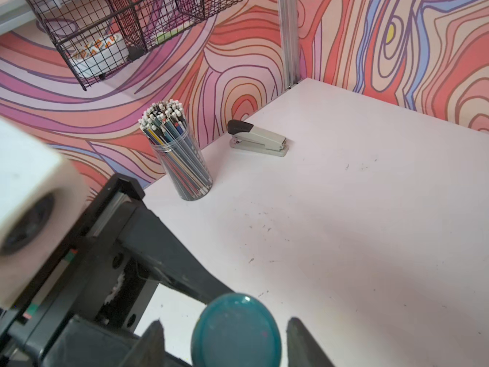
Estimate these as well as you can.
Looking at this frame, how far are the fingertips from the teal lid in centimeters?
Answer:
0.8 cm.
